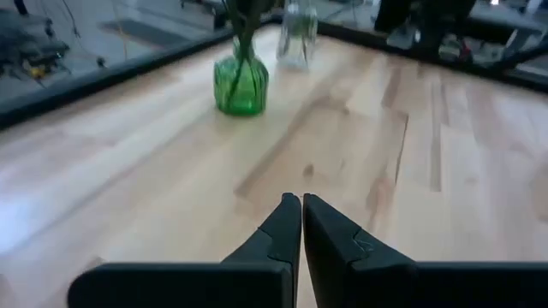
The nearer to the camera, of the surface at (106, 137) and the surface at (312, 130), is the surface at (106, 137).
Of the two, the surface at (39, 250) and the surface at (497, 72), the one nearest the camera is the surface at (39, 250).
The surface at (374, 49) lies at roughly 0.639 m from the camera.
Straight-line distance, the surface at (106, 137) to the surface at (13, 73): 2.545 m.
